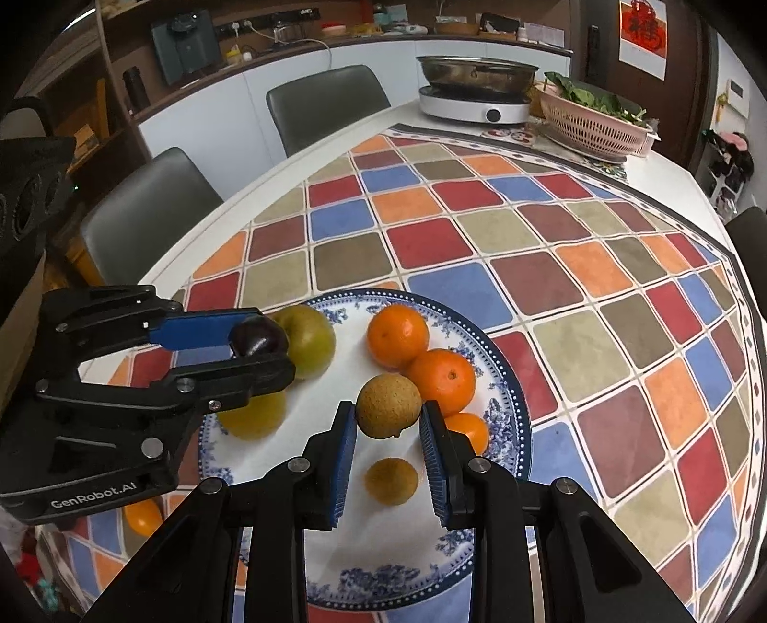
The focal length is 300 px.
**If I want to set a napkin beside the small brown round fruit @ (388, 408) on the side away from the dark purple plum @ (259, 338), which side of the small brown round fruit @ (388, 408) is that in the image, right or left?
[A] right
[B] left**
[A]

**If tape were laid horizontally from the left edge of the picture, which would it reach only using more tape, the small brown round fruit @ (388, 408) or the dark purple plum @ (259, 338)?
[A] the small brown round fruit
[B] the dark purple plum**
[A]

